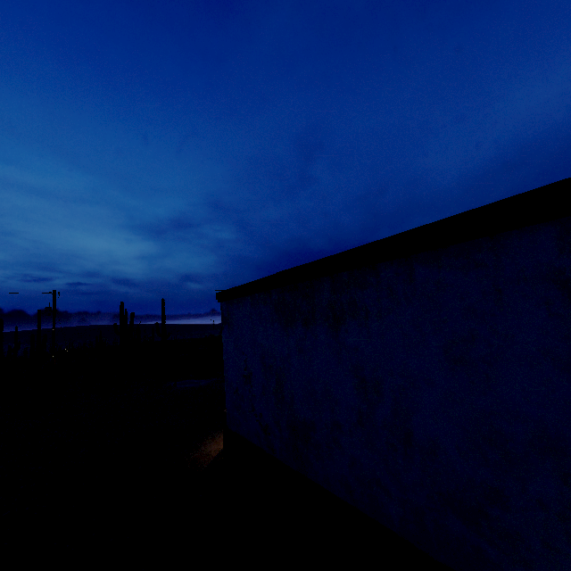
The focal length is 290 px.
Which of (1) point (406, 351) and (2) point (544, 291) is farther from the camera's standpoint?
(1) point (406, 351)

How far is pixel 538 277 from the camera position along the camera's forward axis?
2291 mm

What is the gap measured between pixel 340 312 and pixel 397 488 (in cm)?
217

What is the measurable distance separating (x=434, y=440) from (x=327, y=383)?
1589mm

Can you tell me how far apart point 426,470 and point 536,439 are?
1166 millimetres

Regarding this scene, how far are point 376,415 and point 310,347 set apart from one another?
4.67 feet

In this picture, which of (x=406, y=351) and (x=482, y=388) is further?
(x=406, y=351)

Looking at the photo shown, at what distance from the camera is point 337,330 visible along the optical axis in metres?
4.10

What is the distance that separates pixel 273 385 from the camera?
18.0 feet

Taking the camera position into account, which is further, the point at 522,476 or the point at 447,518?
the point at 447,518

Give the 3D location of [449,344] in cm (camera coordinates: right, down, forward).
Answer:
(163, 59, 285)

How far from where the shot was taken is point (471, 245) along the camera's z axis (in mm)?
2688

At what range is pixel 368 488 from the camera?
3.66 metres

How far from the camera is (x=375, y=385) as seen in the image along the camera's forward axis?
3570 millimetres

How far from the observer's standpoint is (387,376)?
11.2 ft

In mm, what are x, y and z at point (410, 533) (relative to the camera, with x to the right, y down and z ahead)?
(1396, 2767, 3180)

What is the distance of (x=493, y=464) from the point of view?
2.54 meters

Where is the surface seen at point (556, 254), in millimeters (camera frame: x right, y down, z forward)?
(2091, -238, 2205)

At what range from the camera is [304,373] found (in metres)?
4.71

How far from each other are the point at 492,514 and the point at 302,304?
3.20 meters

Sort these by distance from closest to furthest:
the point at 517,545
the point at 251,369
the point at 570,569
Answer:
the point at 570,569, the point at 517,545, the point at 251,369

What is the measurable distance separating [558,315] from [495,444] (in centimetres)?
125

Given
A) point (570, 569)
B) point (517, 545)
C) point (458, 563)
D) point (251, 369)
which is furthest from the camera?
point (251, 369)
